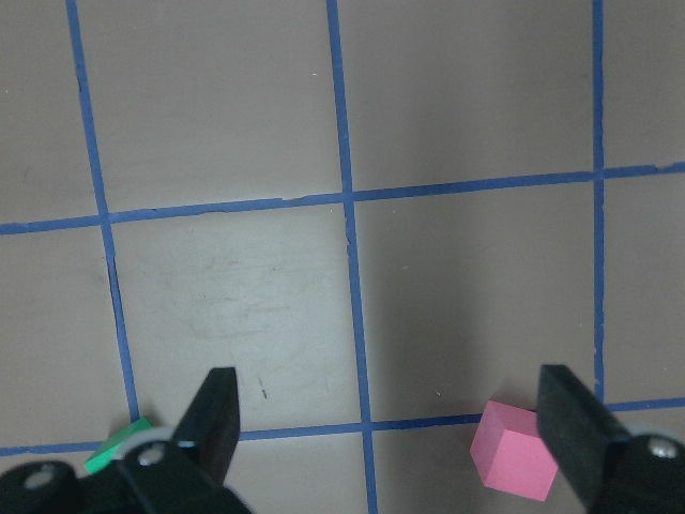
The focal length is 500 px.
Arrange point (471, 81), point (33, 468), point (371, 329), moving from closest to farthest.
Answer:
point (33, 468), point (471, 81), point (371, 329)

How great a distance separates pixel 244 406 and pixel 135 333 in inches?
5.23

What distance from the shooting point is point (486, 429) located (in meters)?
0.490

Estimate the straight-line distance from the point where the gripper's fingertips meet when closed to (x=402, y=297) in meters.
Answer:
0.339

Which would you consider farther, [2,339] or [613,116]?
[2,339]

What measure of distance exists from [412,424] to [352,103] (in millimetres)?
326

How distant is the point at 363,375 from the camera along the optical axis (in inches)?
20.04

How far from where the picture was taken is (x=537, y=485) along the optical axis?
0.454m

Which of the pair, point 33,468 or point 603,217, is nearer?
point 33,468

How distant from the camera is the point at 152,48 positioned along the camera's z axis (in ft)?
1.516

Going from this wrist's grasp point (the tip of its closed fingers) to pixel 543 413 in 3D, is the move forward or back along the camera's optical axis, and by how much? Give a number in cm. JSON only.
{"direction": "back", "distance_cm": 1.8}

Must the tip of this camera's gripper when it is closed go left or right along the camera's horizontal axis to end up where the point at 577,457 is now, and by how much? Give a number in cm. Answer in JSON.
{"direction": "right", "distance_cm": 4.2}

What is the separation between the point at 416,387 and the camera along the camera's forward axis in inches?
20.08

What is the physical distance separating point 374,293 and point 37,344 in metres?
0.345

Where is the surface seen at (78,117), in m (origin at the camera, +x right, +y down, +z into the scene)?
(-0.258, -0.130, 0.472)

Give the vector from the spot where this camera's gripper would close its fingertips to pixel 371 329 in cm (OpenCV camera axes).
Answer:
(0.9, 3.6, 34.2)

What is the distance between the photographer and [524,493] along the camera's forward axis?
0.456 meters

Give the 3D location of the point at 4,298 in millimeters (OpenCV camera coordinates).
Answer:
(-348, 43, 500)

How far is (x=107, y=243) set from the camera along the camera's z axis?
491 millimetres

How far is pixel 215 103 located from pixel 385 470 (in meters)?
0.407

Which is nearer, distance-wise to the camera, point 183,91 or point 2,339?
point 183,91

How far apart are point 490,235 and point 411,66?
0.175 metres

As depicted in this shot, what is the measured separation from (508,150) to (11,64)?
0.473m

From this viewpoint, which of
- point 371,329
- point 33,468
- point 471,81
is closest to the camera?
point 33,468

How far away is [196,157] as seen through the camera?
1.565 feet

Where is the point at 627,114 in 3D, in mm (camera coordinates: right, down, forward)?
(258, -132, 466)

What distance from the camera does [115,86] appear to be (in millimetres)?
468
